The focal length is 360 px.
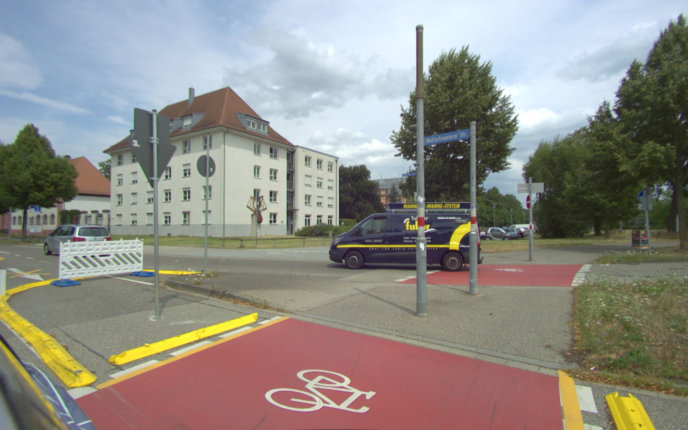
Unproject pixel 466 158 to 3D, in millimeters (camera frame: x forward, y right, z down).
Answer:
(22495, 8027, -3375)

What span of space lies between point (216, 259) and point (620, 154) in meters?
20.6

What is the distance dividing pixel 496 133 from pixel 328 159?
3680 centimetres

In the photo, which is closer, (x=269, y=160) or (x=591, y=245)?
(x=591, y=245)

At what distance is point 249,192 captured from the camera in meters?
41.5

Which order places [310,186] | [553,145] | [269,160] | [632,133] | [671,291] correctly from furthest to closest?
[310,186], [269,160], [553,145], [632,133], [671,291]

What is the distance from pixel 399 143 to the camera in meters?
21.6

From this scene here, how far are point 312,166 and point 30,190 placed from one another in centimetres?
3157

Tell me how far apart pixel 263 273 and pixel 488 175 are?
14962 mm

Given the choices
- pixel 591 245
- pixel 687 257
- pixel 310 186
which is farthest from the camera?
pixel 310 186

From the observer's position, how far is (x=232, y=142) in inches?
1560

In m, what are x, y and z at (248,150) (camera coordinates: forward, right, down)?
(41.66, -10.48, -7.15)

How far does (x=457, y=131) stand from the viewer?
7880 mm

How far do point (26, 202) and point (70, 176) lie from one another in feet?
14.1

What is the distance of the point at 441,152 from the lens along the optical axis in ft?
69.1

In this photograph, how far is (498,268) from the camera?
1259cm

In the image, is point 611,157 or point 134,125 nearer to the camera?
point 134,125

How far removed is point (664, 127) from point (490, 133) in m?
8.26

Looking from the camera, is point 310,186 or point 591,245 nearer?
point 591,245

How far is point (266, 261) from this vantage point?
16.4 metres

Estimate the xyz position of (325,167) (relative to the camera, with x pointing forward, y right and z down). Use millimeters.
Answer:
(55055, -1971, -6996)

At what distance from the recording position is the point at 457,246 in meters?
11.7

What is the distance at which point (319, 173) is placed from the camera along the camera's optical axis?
5351 cm
